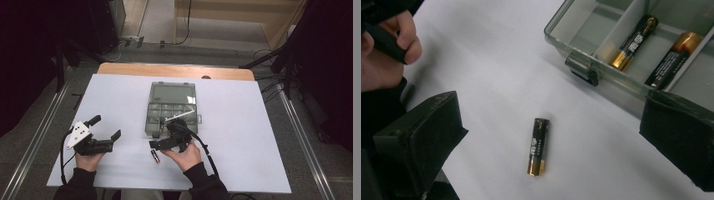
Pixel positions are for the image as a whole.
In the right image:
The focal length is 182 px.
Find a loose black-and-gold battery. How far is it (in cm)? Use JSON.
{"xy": [537, 146], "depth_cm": 15.7}
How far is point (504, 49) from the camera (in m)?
0.216
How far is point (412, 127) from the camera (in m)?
0.058
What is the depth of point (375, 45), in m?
0.195
